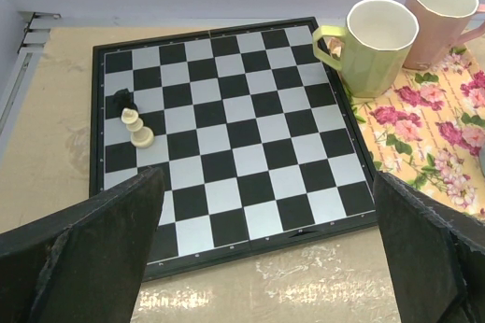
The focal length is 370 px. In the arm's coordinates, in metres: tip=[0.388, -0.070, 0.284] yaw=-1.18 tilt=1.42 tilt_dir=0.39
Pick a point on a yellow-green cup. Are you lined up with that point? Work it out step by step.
Yellow-green cup: pixel (378, 35)
Going straight down, the gripper lands at: (267, 286)
Error right in the image ≈ 0.130 m
Error up in the image ≈ 0.273 m
Image right, in the arm's axes = (cos(yaw), sin(yaw)) = (cos(-1.18), sin(-1.18)) = (0.381, -0.925)
Image up, in the arm's axes = (-sin(yaw), cos(yaw)) = (0.925, 0.381)
Move = error right × image right + error up × image up = 0.130 × (0.381, -0.925) + 0.273 × (0.925, 0.381) = (0.302, -0.016) m
Target = tip + move = (0.388, -0.070) + (0.302, -0.016) = (0.690, -0.086) m
Distance to move = √(0.302² + (-0.016)²) = 0.302 m
Lined up (within 0.02 m)? 0.302 ≥ 0.02, so no
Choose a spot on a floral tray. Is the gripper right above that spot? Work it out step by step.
Floral tray: pixel (426, 130)
Going straight down, the gripper lands at: (267, 286)
Error right in the image ≈ 0.202 m
Error up in the image ≈ 0.189 m
Image right, in the arm's axes = (cos(yaw), sin(yaw)) = (cos(-1.18), sin(-1.18)) = (0.381, -0.925)
Image up, in the arm's axes = (-sin(yaw), cos(yaw)) = (0.925, 0.381)
Move = error right × image right + error up × image up = 0.202 × (0.381, -0.925) + 0.189 × (0.925, 0.381) = (0.252, -0.115) m
Target = tip + move = (0.388, -0.070) + (0.252, -0.115) = (0.640, -0.185) m
Distance to move = √(0.252² + (-0.115)²) = 0.277 m
Lined up (within 0.02 m)? 0.277 ≥ 0.02, so no
